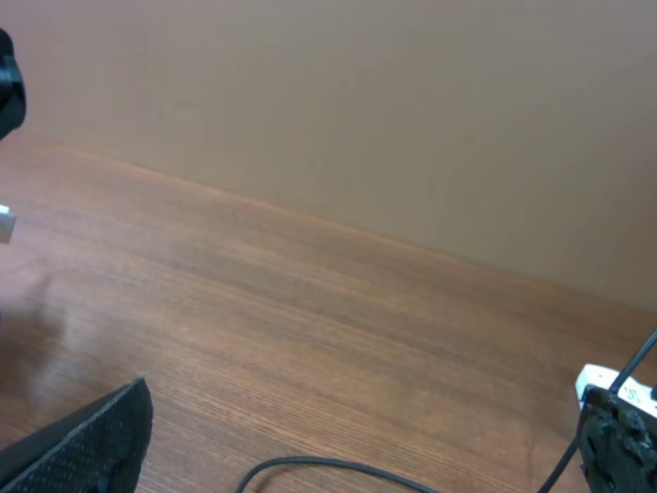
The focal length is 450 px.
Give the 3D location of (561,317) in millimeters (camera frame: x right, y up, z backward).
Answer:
(276, -83, -501)

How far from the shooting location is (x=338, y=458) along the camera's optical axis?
29.6cm

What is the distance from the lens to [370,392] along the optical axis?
0.354 metres

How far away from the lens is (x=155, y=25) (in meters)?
0.624

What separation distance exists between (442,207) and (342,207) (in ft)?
0.461

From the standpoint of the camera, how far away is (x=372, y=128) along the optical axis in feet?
1.895

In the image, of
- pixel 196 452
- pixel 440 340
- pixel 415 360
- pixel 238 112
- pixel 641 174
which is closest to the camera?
pixel 196 452

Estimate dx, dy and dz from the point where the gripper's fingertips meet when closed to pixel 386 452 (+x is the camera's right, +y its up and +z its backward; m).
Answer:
(0.032, -0.108, -0.209)

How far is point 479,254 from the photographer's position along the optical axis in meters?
0.594

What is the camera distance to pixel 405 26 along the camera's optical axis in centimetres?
51.9

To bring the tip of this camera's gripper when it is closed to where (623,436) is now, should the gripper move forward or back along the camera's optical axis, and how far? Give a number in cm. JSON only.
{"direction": "back", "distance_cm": 2.0}

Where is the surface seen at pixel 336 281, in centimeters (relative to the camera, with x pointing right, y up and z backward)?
(1.0, -3.9, -49.8)

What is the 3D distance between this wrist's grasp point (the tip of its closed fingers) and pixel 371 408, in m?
0.260

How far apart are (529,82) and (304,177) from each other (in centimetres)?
31.5

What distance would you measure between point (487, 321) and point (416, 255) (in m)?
0.146

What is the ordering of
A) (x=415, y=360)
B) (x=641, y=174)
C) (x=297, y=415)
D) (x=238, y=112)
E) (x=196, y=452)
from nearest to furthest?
(x=196, y=452) → (x=297, y=415) → (x=415, y=360) → (x=641, y=174) → (x=238, y=112)

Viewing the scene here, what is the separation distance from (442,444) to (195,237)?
0.359 m

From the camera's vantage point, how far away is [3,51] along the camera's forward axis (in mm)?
297

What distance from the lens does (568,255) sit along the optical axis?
0.556 m

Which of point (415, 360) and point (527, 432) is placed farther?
point (415, 360)

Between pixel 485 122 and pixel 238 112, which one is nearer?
pixel 485 122

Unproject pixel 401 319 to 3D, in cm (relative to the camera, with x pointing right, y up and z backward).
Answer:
(7.6, -7.5, -45.0)

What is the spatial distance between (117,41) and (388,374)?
1.964 ft

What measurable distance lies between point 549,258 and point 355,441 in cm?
39.5

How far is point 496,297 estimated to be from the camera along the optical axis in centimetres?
51.7

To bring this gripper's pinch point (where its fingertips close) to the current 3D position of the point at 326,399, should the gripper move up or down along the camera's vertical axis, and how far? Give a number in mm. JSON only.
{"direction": "down", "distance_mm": 82}
